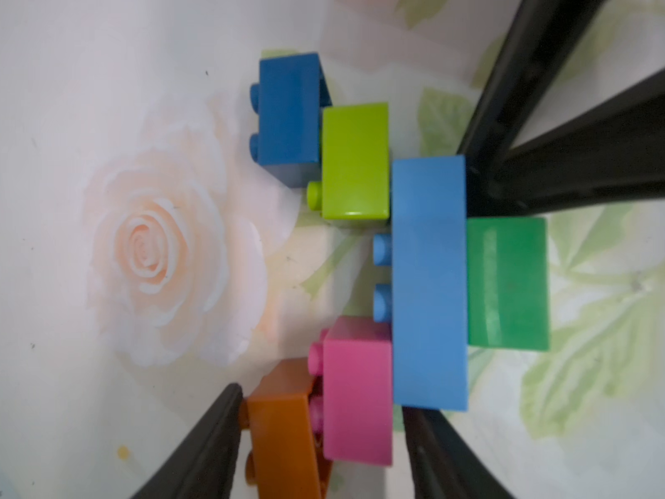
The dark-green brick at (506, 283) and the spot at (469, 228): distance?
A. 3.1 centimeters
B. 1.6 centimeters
B. 1.6 centimeters

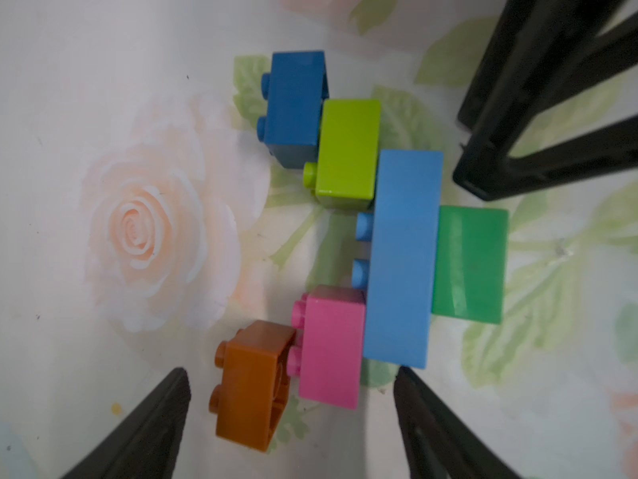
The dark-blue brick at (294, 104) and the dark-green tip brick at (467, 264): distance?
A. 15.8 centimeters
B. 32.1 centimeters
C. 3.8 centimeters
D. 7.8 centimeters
D. 7.8 centimeters

